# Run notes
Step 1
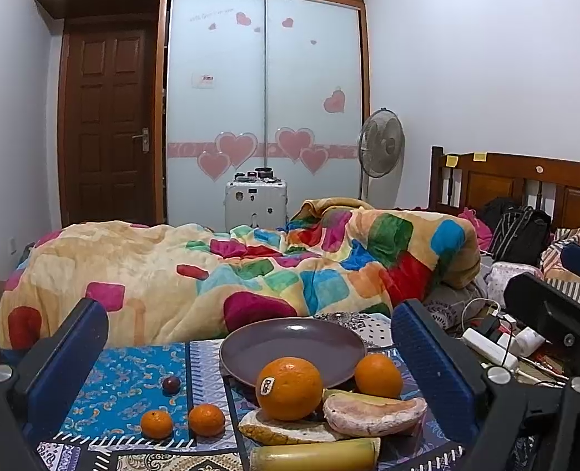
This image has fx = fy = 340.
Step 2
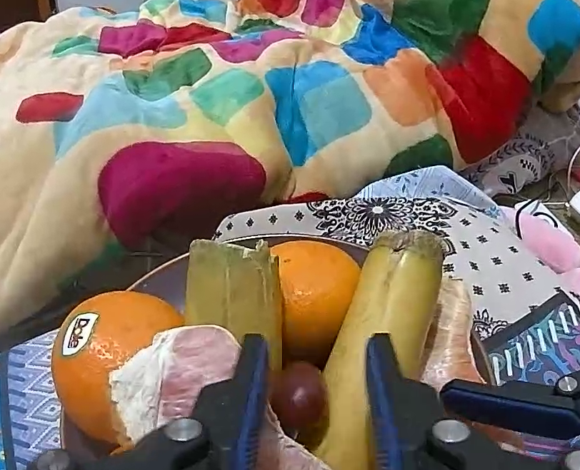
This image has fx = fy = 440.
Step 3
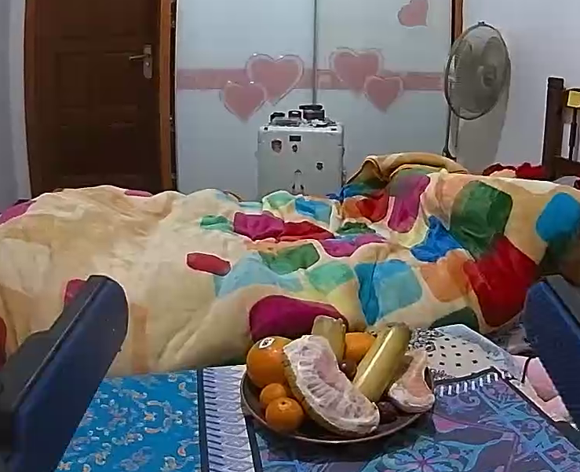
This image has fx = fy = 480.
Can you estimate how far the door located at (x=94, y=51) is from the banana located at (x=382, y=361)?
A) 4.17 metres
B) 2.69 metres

B

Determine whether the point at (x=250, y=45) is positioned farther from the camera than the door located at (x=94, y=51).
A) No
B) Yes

A

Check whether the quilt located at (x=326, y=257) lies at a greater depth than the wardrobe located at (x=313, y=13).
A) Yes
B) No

B

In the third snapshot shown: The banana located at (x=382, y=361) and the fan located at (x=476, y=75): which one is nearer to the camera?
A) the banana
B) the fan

A

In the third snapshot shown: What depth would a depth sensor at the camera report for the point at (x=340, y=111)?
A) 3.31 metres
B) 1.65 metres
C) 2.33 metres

C

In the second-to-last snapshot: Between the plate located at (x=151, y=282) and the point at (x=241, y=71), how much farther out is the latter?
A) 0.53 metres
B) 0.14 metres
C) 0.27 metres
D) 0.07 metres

C

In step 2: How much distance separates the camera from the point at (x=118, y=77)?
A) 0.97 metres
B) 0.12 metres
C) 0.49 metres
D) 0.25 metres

C

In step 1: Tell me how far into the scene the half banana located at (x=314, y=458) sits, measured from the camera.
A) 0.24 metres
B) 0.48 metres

A

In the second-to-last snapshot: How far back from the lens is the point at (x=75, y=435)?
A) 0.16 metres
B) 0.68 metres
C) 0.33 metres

A

